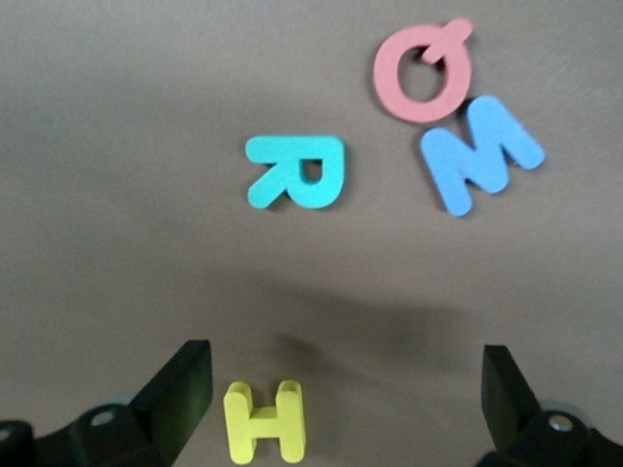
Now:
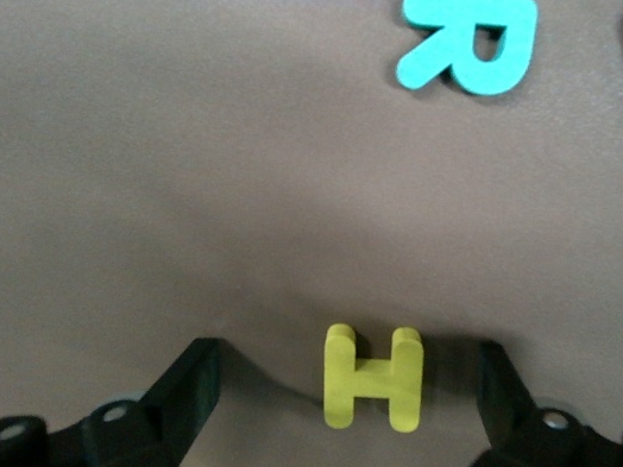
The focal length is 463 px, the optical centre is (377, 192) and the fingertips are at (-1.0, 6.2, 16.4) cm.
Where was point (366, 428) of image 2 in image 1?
[264, 462]
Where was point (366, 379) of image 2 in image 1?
[259, 423]
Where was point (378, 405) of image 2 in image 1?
[272, 443]
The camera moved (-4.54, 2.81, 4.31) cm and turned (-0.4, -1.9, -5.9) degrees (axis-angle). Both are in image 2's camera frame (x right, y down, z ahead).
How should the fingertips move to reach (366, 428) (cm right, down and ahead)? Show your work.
Same point in image 1: (264, 462)
Lens distortion: small
Corrected for the turn = (264, 462) rotated by (0.4, 1.9, 5.9) degrees = (254, 443)
Disparity in x = 254 − 366 = -112 px
Pixels from centre = 254 − 377 = -123 px
Depth = (focal length × move right − pixels from centre × move ahead) / disparity = (463 × (-4.54) − (-123) × 4.31) / (-112) = (-2102.02 − (-530.13)) / (-112) = -1571.89 / (-112) = 14.0 cm
Right of the camera = (x − centre x) × depth / focal length = (366 − 377) × 14.0 / 463 = -0.3 cm
Down from the camera = (y − centre y) × depth / focal length = (428 − 192) × 14.0 / 463 = 7.1 cm
From the fingertips = (right, down, depth) − fingertips = (-0.3, 7.1, 14.0) − (-1.0, 6.2, 16.4) = (0.7, 0.9, -2.4) cm
Between the fingers? yes
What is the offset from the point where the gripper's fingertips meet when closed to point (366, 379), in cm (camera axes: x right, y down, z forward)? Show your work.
Same point in image 1: (259, 423)
Lens distortion: small
Corrected for the turn = (259, 423) rotated by (0.4, 1.9, 5.9) degrees = (253, 405)
Disparity in x = 253 − 366 = -113 px
Pixels from centre = 253 − 377 = -124 px
Depth = (focal length × move right − pixels from centre × move ahead) / disparity = (463 × (-4.54) − (-124) × 4.31) / (-113) = (-2102.02 − (-534.44)) / (-113) = -1567.58 / (-113) = 13.9 cm
Right of the camera = (x − centre x) × depth / focal length = (366 − 377) × 13.9 / 463 = -0.3 cm
Down from the camera = (y − centre y) × depth / focal length = (379 − 192) × 13.9 / 463 = 5.6 cm
From the fingertips = (right, down, depth) − fingertips = (-0.3, 5.6, 13.9) − (-1.0, 6.2, 16.4) = (0.7, -0.6, -2.5) cm
Between the fingers? yes
